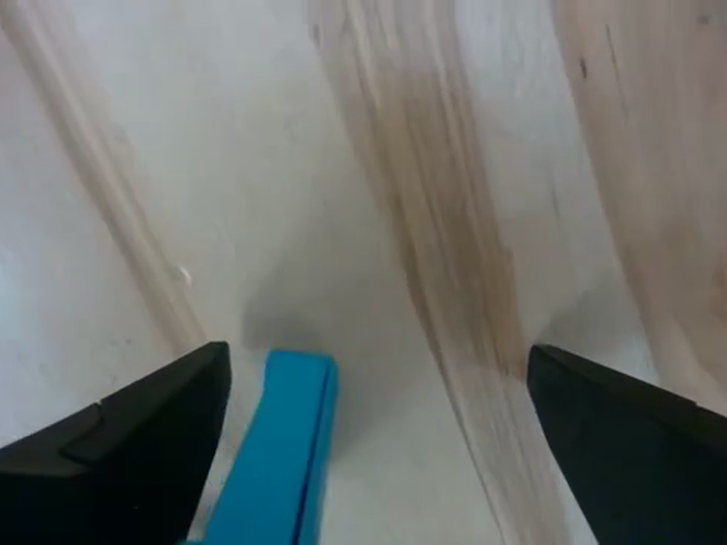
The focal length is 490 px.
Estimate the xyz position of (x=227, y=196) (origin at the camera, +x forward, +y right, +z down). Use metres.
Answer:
(0.121, -0.034, -0.019)

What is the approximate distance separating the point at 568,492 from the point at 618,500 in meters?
0.066

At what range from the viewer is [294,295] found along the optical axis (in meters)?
0.127

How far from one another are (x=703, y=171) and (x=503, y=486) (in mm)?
96

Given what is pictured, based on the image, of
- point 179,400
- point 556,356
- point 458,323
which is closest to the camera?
point 179,400

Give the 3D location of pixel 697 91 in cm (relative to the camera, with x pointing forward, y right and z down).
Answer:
(11.8, 7.7, -4.2)

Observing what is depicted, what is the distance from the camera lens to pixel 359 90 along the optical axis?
0.383 ft

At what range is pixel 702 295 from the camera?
128mm

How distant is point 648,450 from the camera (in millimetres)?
74

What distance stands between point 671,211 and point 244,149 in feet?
0.346

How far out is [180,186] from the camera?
12.1cm

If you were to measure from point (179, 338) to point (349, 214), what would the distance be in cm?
5.6

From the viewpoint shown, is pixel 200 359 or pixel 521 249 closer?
pixel 200 359

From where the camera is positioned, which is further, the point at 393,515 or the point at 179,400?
the point at 393,515

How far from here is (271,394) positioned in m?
0.106

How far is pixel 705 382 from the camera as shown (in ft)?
0.435

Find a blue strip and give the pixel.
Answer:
(279,445)

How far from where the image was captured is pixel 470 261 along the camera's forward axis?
0.411 feet
